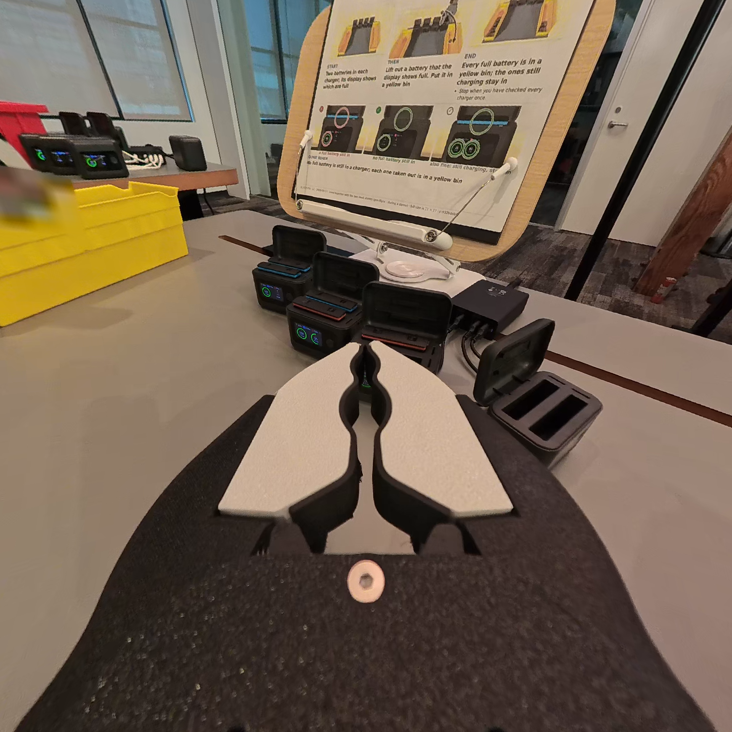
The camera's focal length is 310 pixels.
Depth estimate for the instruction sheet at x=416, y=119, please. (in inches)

12.7 in.

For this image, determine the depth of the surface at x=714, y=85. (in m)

2.277 m.

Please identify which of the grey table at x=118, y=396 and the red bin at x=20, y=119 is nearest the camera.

The grey table.

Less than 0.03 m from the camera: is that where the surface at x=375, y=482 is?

No.

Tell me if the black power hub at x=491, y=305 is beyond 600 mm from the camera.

No.

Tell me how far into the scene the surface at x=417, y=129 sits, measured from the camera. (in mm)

323 mm.

